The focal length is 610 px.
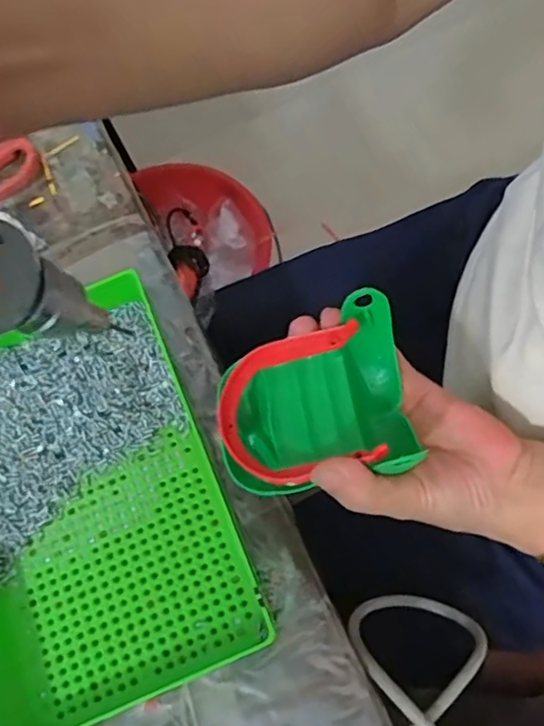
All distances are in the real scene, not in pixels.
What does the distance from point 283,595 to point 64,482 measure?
15.0cm

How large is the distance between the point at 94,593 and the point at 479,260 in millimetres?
342

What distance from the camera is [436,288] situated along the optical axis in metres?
0.527

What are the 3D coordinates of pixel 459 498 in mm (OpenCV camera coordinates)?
(95, 68, 297)

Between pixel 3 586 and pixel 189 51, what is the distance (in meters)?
0.301

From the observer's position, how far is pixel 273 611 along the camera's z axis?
344mm

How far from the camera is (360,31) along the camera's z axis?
318 millimetres

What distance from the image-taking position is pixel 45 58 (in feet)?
0.695

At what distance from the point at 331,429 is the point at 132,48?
18.7 centimetres

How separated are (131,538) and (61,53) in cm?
25.4

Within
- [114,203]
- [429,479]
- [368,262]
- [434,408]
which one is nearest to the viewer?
[429,479]

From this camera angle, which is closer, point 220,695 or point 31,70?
point 31,70

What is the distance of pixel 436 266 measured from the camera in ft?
1.740

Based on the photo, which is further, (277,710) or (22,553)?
(22,553)

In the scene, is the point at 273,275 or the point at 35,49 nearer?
the point at 35,49

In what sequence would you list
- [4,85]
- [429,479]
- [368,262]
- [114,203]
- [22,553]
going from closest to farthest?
1. [4,85]
2. [429,479]
3. [22,553]
4. [114,203]
5. [368,262]

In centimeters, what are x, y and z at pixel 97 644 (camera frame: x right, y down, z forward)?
(-9.7, 15.8, 34.2)

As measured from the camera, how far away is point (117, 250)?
0.468 m

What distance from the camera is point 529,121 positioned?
125.0 centimetres

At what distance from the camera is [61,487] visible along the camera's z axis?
1.247ft

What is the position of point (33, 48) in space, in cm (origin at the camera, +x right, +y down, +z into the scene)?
(-7.4, -9.9, 20.7)

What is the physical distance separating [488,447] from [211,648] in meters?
0.187

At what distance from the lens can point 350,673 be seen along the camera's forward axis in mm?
328
